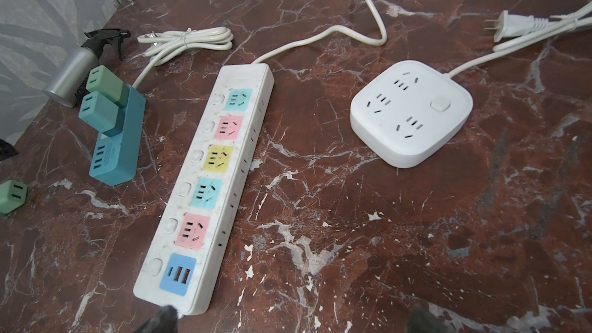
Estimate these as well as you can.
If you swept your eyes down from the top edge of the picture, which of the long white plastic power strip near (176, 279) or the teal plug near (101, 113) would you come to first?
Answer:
The teal plug
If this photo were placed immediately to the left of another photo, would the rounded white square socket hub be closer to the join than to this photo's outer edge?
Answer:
Yes
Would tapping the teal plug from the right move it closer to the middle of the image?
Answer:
No
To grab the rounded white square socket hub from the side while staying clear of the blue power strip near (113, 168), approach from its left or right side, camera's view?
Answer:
Right
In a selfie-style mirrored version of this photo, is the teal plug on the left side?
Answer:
No
